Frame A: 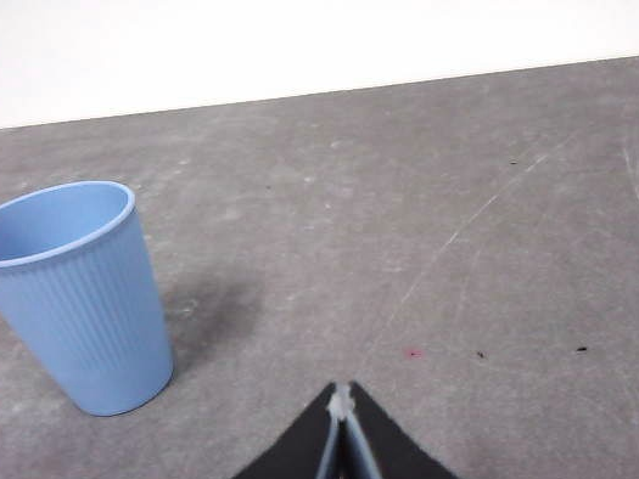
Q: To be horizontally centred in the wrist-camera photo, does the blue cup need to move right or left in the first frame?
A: right
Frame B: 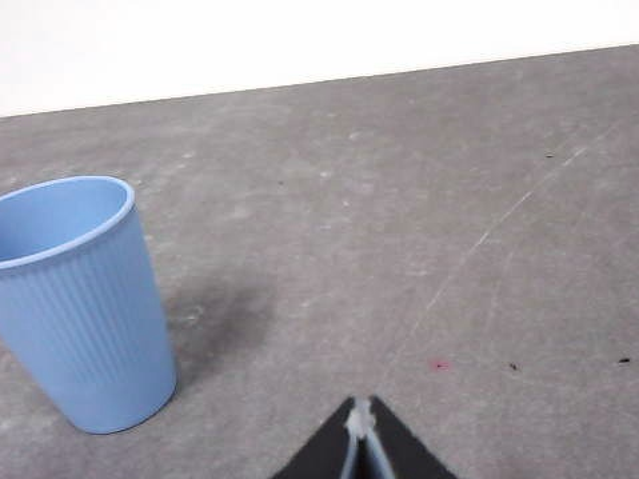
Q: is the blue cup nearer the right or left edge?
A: left
